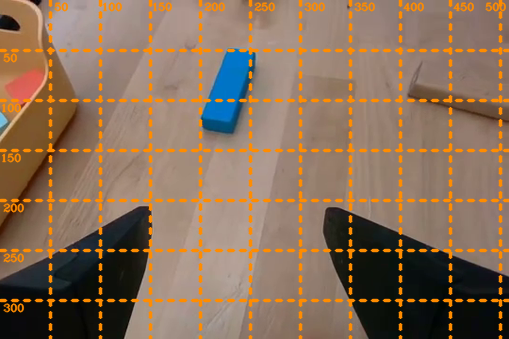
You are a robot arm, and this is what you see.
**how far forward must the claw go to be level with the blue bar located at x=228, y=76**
Approx. 156 millimetres.

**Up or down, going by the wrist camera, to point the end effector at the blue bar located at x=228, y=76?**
It's up.

